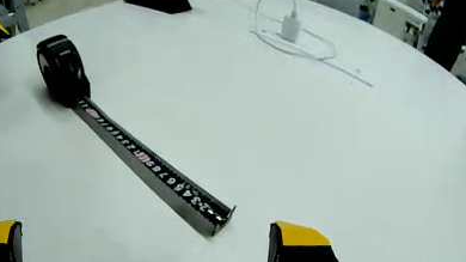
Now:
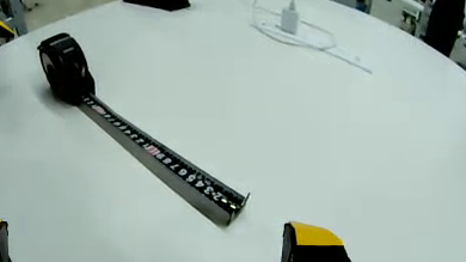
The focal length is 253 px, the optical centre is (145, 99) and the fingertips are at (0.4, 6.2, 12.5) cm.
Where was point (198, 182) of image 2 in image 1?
[186, 192]
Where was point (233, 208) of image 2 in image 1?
[219, 220]
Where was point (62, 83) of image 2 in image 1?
[58, 85]
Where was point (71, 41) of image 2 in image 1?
[67, 43]
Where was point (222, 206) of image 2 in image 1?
[208, 217]
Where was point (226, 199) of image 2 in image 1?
[212, 210]
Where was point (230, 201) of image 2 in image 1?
[216, 212]
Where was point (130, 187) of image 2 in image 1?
[120, 192]
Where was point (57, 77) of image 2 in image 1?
[53, 79]
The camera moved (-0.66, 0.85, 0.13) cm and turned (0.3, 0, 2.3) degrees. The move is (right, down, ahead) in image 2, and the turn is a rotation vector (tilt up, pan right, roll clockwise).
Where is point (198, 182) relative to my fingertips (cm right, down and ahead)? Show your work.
In image 1: (186, 192)
Lens distortion: small
Corrected for the turn = (186, 192) rotated by (-0.3, 0, -2.3) degrees = (190, 192)
Shift in y = 192 − 182 = 10 px
Pixels from centre = 192 − 99 = 93 px
Depth = (focal length × move down − pixels from centre × move ahead) ÷ shift = (253 × 0.85 − 93 × 0.13) ÷ 10 = (215.05 − 12.09) ÷ 10 = 202.96 ÷ 10 = 20.3 cm
Right of the camera ≈ 4.6 cm
Down from the camera ≈ 7.0 cm
Offset = (right, down, depth) − fingertips = (4.6, 7.0, 20.3) − (0.4, 6.2, 12.5) = (4.2, 0.8, 7.8) cm
Between the fingers? no
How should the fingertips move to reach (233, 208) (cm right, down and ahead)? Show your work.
In image 1: (219, 220)
Lens distortion: significant, but it mostly cancels in the depth
Corrected for the turn = (219, 220) rotated by (-0.3, 0, -2.3) degrees = (224, 219)
Shift in y = 219 − 208 = 11 px
Pixels from centre = 219 − 99 = 120 px
Depth = (focal length × move down − pixels from centre × move ahead) ÷ shift = (253 × 0.85 − 120 × 0.13) ÷ 11 = (215.05 − 15.6) ÷ 11 = 199.45 ÷ 11 = 18.1 cm
Right of the camera ≈ 7.1 cm
Down from the camera ≈ 8.8 cm
Offset = (right, down, depth) − fingertips = (7.1, 8.8, 18.1) − (0.4, 6.2, 12.5) = (6.7, 2.6, 5.6) cm
Between the fingers? no
